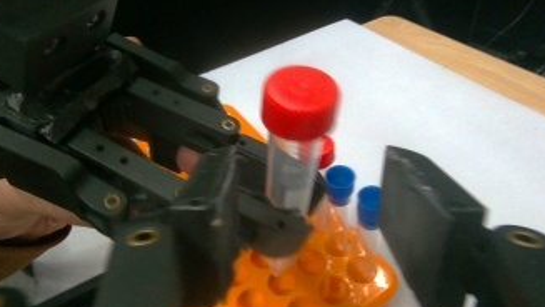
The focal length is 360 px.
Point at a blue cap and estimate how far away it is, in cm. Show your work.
Position in the image: (340, 176)
Endpoints: (340, 166), (340, 206)
Size in pixels = 206 − 166 = 40 px
Actual size ≈ 2.2 cm
Distance = focal length × actual size ÷ size in pixels = 360 × 2.2 ÷ 40 = 19.8 cm
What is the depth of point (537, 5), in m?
1.265
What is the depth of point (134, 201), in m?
0.125
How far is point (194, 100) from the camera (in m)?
0.160
